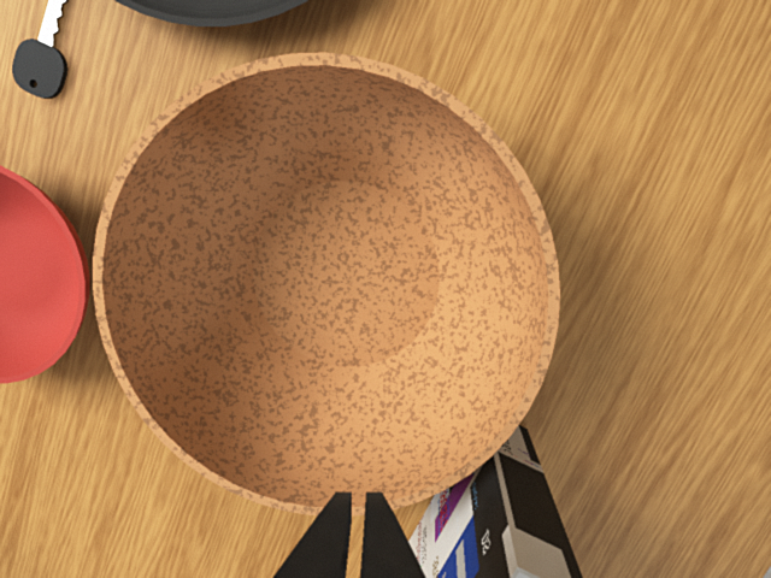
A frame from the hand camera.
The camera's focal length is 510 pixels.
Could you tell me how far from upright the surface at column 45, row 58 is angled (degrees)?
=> 90
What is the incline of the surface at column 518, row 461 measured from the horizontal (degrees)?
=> 90
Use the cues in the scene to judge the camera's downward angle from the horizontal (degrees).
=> 77
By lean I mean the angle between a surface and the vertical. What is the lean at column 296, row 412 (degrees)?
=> 46
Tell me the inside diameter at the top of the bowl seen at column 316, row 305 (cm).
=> 16.9
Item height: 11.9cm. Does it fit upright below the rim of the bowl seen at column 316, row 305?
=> no
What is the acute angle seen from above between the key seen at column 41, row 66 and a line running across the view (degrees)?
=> 65
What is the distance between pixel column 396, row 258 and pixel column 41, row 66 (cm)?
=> 19.2
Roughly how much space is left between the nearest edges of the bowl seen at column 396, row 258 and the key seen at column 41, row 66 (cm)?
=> 8.7
